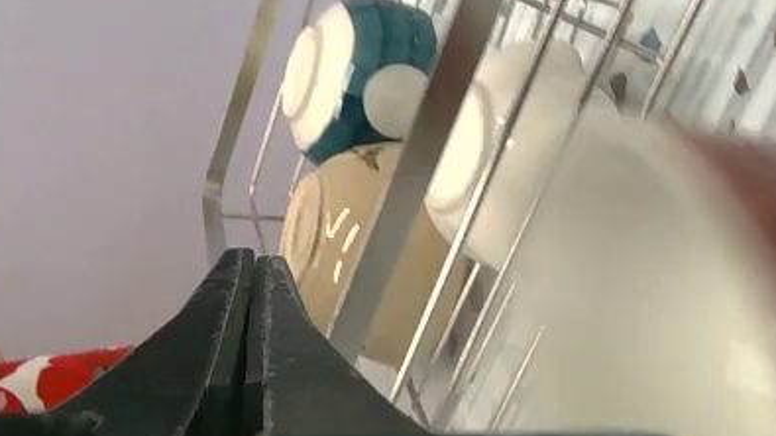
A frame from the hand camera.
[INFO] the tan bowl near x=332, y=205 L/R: Right.
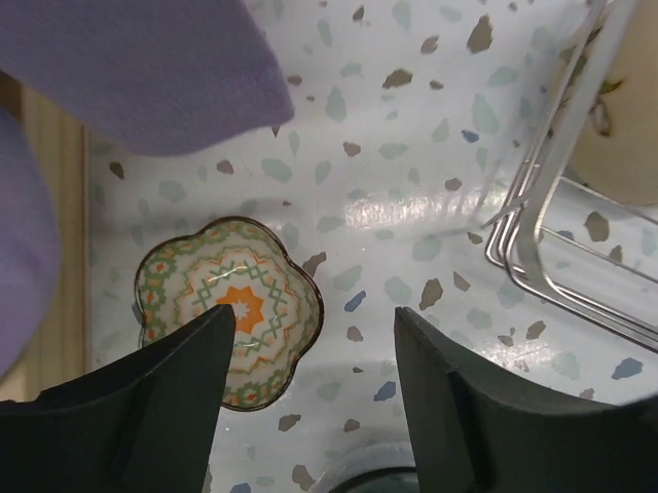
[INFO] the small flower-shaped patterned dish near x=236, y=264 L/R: Left.
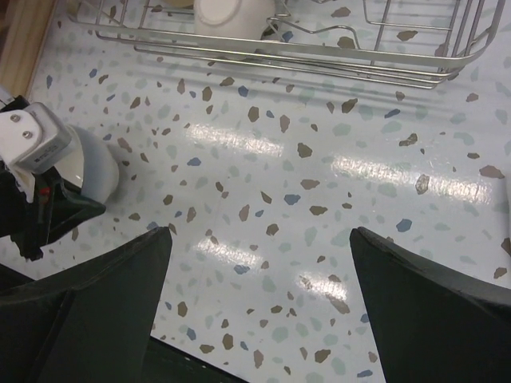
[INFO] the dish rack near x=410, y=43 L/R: Right.
